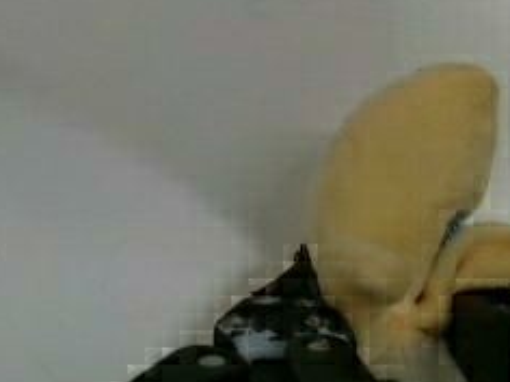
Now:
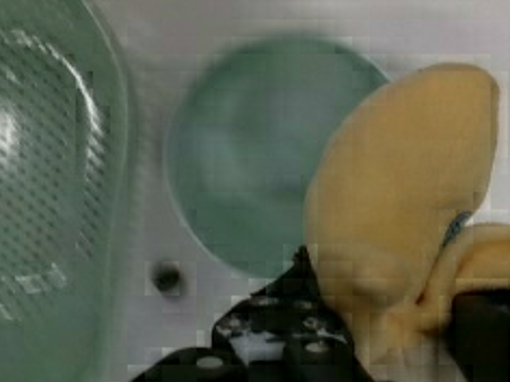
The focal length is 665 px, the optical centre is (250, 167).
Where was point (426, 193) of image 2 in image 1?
moved
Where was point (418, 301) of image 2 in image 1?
moved
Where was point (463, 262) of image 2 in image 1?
moved
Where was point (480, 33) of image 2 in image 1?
out of view
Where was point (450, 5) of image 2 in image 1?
out of view
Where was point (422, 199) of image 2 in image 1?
moved
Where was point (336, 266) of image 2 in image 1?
moved
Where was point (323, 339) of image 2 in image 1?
on the gripper
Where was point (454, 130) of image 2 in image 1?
moved
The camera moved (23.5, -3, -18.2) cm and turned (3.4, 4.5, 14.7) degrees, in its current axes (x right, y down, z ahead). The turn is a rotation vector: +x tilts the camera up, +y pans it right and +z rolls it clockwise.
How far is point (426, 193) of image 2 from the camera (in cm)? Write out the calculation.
Same point in image 1: it moved, so can't triangulate
Depth ≈ 15.5 cm
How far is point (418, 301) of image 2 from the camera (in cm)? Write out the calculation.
Same point in image 1: it moved, so can't triangulate
Depth ≈ 15.1 cm
